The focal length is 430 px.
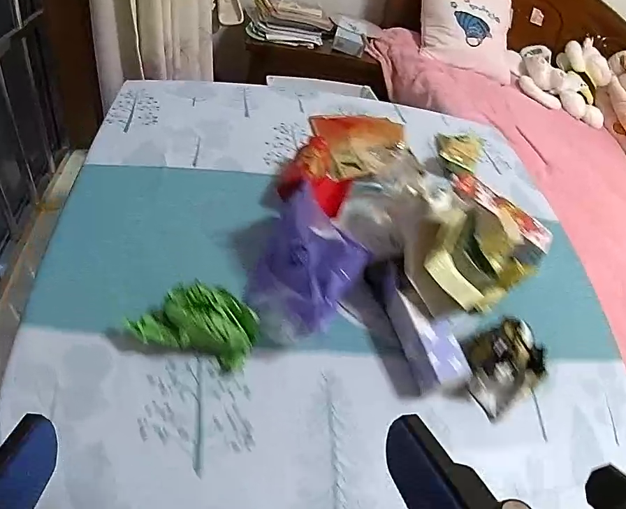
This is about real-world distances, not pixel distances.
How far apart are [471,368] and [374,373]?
0.084 m

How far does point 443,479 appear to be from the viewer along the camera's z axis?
83 millimetres

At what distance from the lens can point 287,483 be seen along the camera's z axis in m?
0.268

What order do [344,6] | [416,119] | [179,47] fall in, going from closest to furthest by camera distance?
[416,119]
[179,47]
[344,6]

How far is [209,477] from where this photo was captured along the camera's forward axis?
25.8 cm

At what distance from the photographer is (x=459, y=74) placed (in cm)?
128.0

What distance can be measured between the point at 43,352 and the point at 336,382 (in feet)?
0.772

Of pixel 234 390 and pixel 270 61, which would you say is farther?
pixel 270 61

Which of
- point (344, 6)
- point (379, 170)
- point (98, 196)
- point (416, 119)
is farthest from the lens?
point (344, 6)

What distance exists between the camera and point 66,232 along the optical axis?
1.223ft

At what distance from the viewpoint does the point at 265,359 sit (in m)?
0.330

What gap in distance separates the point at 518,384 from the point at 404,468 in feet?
0.931

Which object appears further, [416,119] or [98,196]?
[416,119]

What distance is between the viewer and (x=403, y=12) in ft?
4.680

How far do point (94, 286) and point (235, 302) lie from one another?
13.1cm

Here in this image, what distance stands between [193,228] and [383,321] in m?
0.199

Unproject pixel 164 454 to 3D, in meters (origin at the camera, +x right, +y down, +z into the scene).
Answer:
(-0.098, 0.137, 0.261)

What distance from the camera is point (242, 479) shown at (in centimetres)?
26.3

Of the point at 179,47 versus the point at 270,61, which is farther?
the point at 270,61

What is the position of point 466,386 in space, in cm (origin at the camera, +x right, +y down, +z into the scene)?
(13.9, 10.9, 35.3)

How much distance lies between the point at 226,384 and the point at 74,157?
0.899 meters

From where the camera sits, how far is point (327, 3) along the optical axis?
4.825ft

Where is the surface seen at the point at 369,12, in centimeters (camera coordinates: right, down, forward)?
(27.1, -94.8, 151.4)
